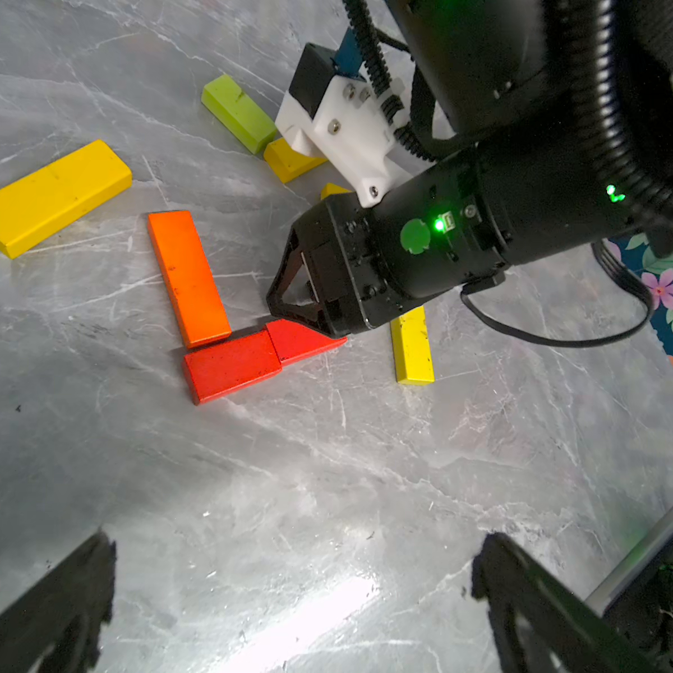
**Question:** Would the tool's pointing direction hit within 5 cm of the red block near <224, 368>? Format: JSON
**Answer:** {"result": false}

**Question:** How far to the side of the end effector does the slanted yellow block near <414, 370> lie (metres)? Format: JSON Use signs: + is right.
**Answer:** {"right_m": 0.090}

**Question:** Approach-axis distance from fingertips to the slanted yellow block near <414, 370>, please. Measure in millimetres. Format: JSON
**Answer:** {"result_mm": 201}

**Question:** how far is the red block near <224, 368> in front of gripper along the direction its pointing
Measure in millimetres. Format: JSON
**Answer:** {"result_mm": 144}

